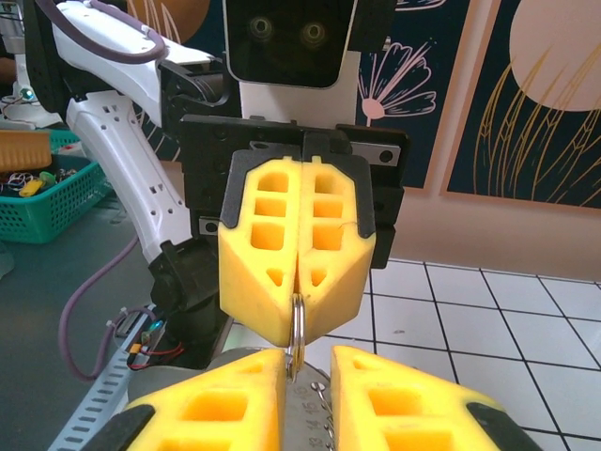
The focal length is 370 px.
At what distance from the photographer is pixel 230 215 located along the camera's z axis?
11.7 cm

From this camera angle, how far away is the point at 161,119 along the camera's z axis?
0.290 metres

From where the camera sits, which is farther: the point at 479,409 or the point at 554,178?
the point at 554,178

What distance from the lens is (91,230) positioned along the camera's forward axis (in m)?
0.692

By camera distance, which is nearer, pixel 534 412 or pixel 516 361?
pixel 534 412

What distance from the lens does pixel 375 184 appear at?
0.176m

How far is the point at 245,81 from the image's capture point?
142 millimetres

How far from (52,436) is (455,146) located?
686mm

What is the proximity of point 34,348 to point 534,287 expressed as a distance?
759 mm

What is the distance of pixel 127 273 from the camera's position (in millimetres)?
596

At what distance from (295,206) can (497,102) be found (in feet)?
2.004

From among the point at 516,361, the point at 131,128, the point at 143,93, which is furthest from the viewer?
the point at 516,361

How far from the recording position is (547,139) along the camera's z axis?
2.033ft

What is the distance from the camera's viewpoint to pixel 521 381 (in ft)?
1.521

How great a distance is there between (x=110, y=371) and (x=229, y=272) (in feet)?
1.357

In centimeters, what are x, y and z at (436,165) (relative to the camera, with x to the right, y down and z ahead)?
(24.4, -11.4, 66.4)

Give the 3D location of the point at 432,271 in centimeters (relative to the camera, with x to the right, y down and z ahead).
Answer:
(23.4, 7.4, 65.5)
